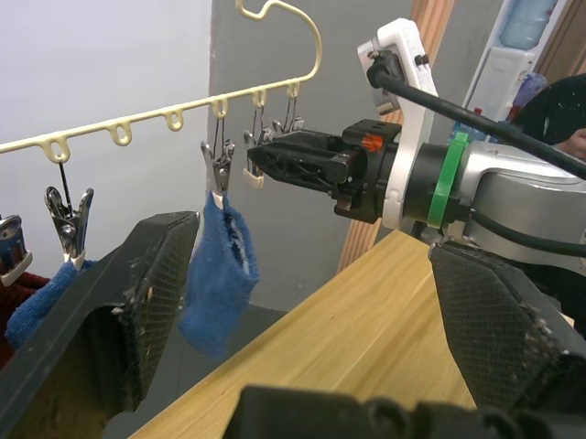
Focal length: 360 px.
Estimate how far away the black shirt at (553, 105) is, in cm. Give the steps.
Real size ≈ 13.1 cm
Edge pixels: (543, 90), (572, 133)
Size in pixels = √((572 - 543)² + (133 - 90)²) = 52 px
Depth = focal length × real size / size in pixels = 360 × 13.1 / 52 = 90.7 cm
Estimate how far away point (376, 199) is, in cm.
21.8
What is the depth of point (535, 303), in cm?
6.8
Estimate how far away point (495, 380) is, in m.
0.074
